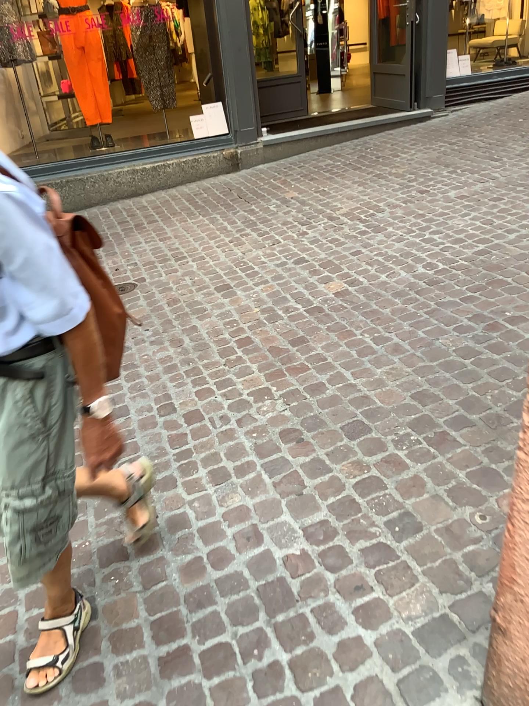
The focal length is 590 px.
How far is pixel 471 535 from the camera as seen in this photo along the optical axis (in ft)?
5.43

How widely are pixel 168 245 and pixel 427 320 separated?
226cm

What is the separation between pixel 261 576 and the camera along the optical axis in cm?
166

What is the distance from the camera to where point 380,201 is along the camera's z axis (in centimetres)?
451

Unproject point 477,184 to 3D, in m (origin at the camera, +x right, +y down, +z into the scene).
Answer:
(1.64, -1.23, 4.51)

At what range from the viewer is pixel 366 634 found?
1451 millimetres

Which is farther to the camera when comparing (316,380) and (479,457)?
(316,380)

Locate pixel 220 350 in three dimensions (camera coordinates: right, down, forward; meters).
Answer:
(-0.21, 0.02, 2.88)

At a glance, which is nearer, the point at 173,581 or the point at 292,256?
the point at 173,581

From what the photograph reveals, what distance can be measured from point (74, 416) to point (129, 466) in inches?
22.0

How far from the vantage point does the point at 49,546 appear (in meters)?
1.32

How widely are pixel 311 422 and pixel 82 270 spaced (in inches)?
50.3

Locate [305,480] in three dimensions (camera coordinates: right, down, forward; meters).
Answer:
(0.14, 0.45, 1.98)

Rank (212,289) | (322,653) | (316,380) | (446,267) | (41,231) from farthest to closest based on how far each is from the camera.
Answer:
(212,289)
(446,267)
(316,380)
(322,653)
(41,231)

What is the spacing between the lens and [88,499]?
202 cm

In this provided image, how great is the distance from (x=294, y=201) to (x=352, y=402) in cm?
292

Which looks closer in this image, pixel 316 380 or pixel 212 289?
pixel 316 380

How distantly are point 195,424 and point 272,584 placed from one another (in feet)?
2.84

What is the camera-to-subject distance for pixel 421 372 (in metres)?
2.42

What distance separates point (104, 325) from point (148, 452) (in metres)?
1.08

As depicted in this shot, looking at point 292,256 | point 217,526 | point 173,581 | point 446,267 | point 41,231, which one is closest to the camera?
point 41,231

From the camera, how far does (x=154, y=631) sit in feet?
5.10

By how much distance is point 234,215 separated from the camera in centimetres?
479
